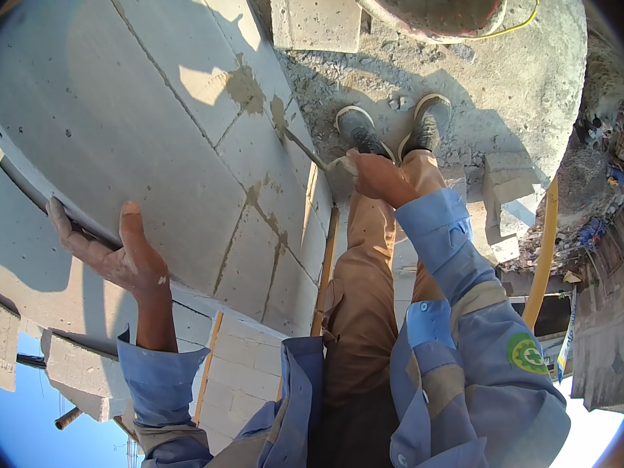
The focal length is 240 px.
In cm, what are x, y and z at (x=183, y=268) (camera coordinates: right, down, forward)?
(-16.8, 4.5, 27.9)

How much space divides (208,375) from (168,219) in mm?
1688

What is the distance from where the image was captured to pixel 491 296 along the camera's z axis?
23.7 centimetres

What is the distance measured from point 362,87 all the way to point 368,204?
33.7 cm

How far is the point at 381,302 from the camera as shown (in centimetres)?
50.2

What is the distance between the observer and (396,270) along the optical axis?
4.882ft

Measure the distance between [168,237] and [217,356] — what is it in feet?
5.27

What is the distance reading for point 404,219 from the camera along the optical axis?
386 millimetres

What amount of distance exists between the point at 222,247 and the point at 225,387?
1.54 metres

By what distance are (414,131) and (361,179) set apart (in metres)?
0.32

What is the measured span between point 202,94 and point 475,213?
1113 mm

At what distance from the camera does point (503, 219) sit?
1.913 feet

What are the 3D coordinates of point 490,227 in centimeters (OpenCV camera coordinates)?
(70.4, -3.0, 74.8)

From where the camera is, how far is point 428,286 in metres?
0.46

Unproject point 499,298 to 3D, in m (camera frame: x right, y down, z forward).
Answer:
(0.244, 0.082, 0.231)

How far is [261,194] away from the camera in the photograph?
472 mm

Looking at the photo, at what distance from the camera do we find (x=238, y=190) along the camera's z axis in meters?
0.40

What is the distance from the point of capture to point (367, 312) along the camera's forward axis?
1.617 feet
